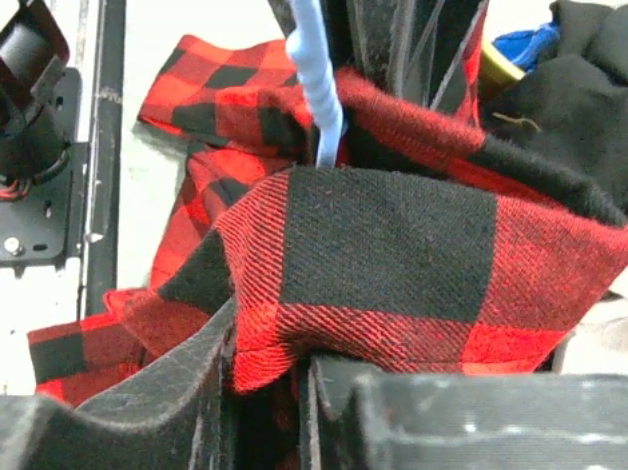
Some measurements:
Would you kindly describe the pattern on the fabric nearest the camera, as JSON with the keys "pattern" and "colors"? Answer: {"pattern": "checked", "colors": ["red", "black"]}
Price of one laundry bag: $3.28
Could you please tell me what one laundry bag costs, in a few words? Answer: It costs $3.28.
For this image, determine the depth of the shirt at 393,261. Answer in inches. Answer: about 3.8 inches
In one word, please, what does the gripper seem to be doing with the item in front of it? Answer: Grasping
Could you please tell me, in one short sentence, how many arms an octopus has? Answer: An octopus has eight arms.
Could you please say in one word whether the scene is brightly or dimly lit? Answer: Bright
